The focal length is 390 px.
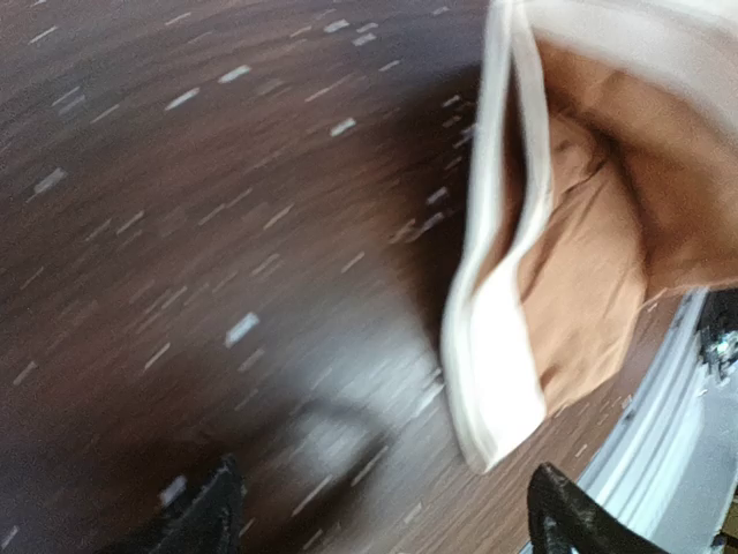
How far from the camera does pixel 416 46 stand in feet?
0.462

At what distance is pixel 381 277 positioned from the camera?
124mm

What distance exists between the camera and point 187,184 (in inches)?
3.77

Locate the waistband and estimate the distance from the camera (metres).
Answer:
(496, 346), 0.140 metres

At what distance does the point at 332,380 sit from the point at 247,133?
0.078 meters

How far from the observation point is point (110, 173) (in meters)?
0.084

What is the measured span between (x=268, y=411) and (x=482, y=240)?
3.63 inches

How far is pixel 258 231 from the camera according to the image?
10.5 centimetres

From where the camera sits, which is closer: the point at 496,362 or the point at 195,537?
the point at 195,537

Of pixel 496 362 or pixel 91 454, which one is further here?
pixel 496 362

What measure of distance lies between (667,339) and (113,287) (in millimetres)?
346

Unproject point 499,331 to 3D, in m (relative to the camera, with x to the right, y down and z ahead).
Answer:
(0.045, 0.017, 0.142)

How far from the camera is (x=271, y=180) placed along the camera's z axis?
108mm

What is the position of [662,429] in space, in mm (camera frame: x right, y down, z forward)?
(231, 116, 245)

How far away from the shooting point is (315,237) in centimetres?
11.4

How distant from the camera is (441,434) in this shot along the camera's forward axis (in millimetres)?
132

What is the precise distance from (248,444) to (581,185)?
0.586 feet
